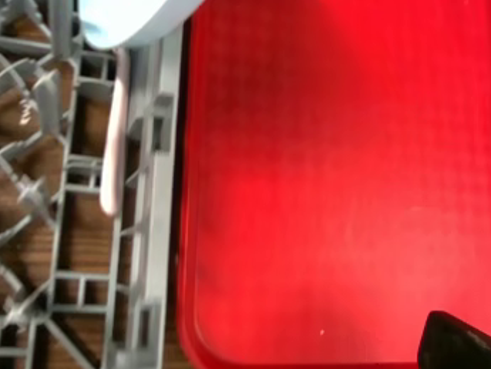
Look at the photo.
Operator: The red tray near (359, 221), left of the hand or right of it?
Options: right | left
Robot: right
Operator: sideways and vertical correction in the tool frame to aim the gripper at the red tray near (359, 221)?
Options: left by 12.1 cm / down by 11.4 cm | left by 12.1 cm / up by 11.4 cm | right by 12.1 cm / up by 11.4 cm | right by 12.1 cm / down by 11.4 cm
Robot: right by 12.1 cm / down by 11.4 cm
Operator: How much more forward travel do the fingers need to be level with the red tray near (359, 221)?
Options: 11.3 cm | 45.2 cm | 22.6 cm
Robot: 22.6 cm
